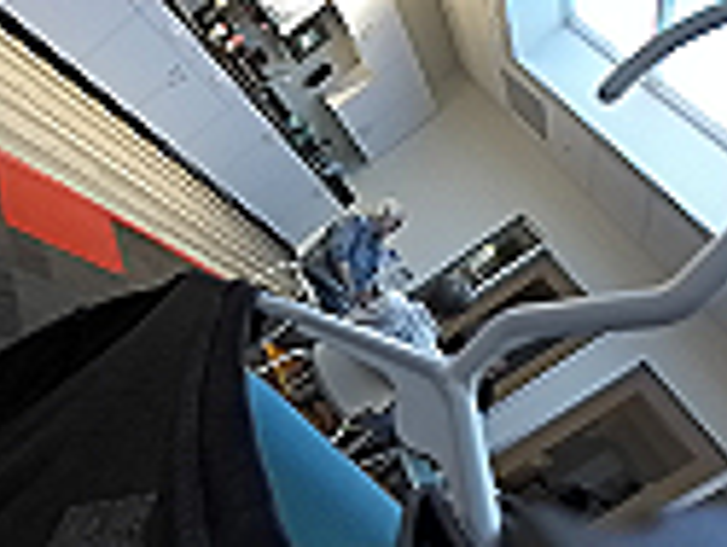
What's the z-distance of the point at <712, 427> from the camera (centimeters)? I'd estimate 378.7 cm.
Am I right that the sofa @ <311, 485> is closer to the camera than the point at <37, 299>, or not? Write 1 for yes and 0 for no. 1
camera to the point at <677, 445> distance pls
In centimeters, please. Roughly 384.9 cm.
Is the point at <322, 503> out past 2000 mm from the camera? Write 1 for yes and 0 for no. 0
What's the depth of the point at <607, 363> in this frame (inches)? Roughly 162.0 in from the viewpoint.
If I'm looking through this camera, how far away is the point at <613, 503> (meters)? Around 3.845 m.
